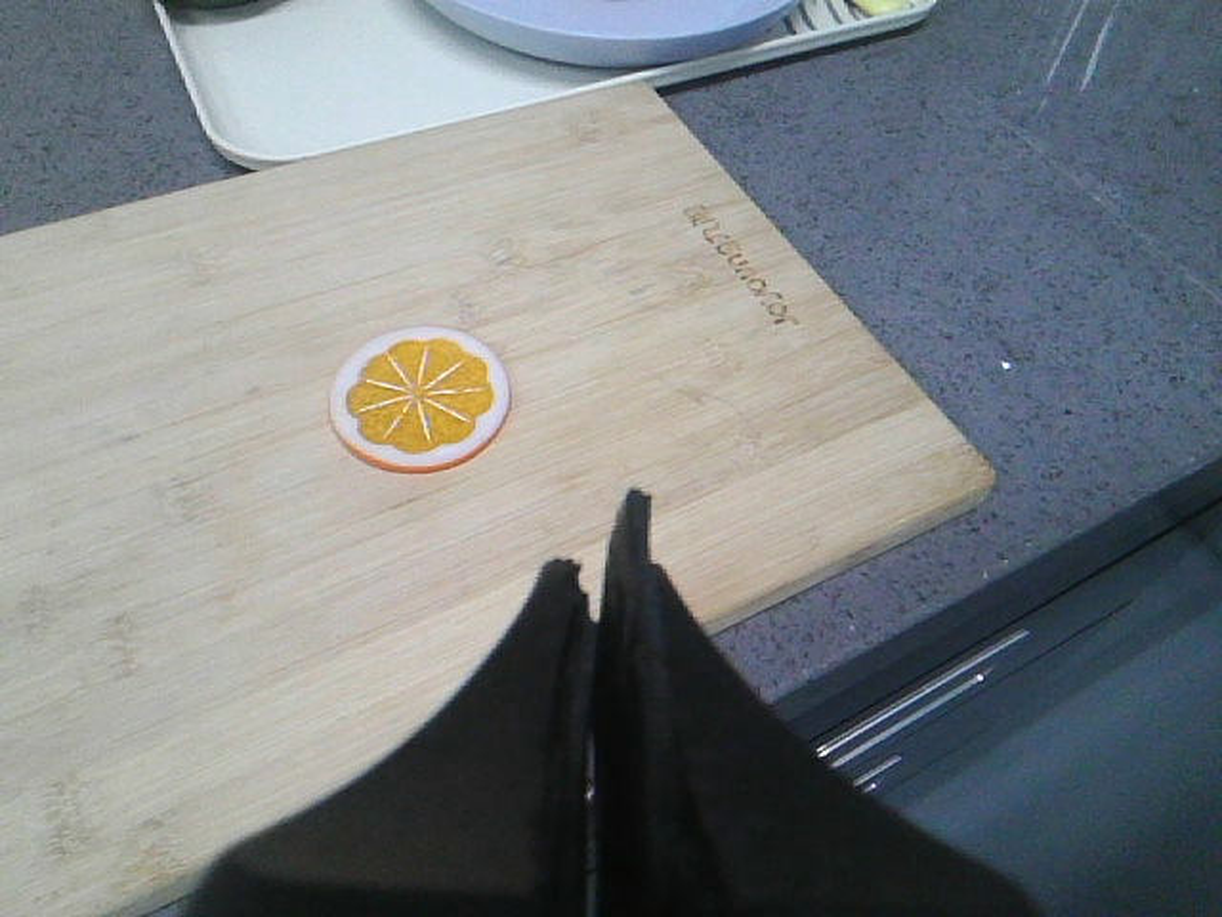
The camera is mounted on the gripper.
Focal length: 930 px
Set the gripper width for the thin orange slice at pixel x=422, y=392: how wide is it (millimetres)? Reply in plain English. The true width of the thin orange slice at pixel x=422, y=392 is 56 mm.
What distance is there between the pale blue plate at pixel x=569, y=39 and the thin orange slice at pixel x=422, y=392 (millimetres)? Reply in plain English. The distance of the pale blue plate at pixel x=569, y=39 from the thin orange slice at pixel x=422, y=392 is about 194 mm.
